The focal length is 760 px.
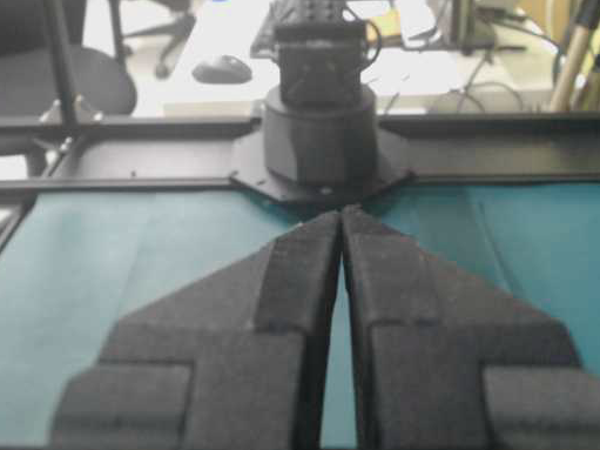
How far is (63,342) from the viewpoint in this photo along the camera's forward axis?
609mm

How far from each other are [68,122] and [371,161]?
405 mm

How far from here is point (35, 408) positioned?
54.7 cm

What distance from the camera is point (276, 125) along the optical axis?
0.77 meters

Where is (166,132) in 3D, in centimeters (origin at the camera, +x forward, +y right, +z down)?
(95.5, -16.7, -11.6)

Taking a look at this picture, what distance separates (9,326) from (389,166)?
1.350ft

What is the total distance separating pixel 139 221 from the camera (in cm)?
76.6

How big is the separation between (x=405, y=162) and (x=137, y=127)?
34.5 cm

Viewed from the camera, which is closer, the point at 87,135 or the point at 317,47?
the point at 317,47

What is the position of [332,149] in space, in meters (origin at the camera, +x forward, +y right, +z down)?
(0.765, 0.033, -0.076)

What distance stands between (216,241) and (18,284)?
0.18 m

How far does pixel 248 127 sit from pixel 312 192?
217mm

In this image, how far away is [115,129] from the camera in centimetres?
95.8

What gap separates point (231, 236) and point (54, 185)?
0.23 meters

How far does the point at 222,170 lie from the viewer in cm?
86.1

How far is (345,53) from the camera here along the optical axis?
718mm

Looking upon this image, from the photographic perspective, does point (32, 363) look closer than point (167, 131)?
Yes

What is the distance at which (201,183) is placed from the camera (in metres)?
0.82

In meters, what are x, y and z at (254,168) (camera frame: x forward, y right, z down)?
(0.823, -0.049, -0.061)

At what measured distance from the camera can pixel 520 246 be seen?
706mm

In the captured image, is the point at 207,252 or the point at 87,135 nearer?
the point at 207,252
